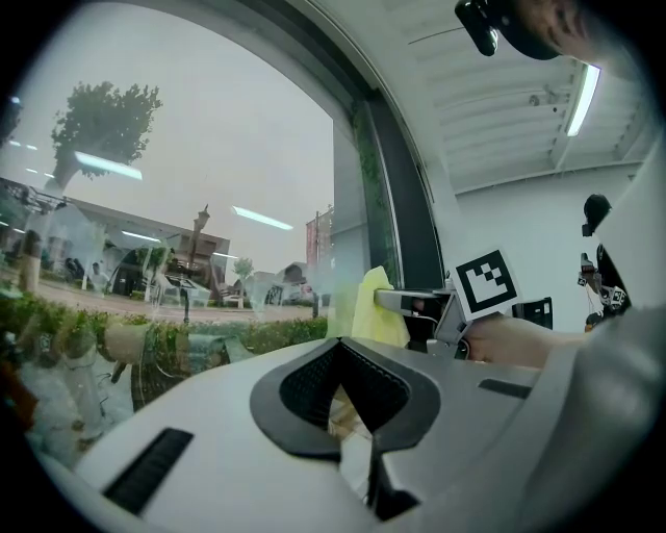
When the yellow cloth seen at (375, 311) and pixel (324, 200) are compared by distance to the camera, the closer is the yellow cloth seen at (375, 311).
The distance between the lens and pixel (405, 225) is 53 cm.
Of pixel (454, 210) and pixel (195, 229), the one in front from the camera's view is pixel (195, 229).
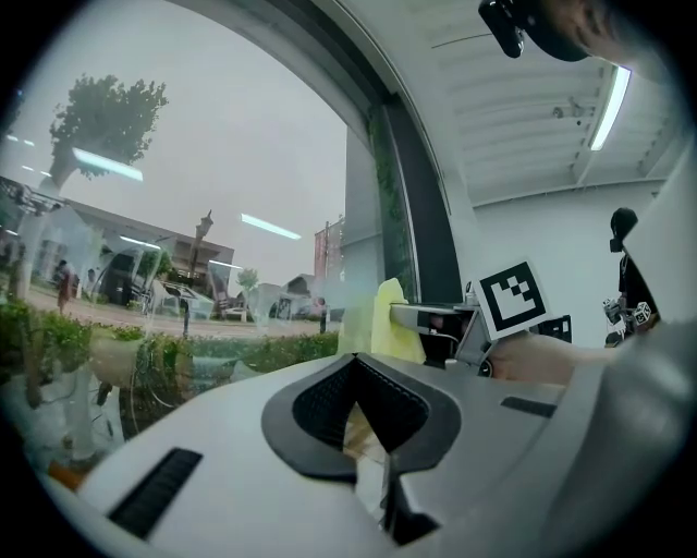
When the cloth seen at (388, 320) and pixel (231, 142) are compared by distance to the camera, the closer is the cloth seen at (388, 320).
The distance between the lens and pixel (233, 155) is 32 cm.
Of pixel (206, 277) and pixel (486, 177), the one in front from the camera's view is pixel (206, 277).
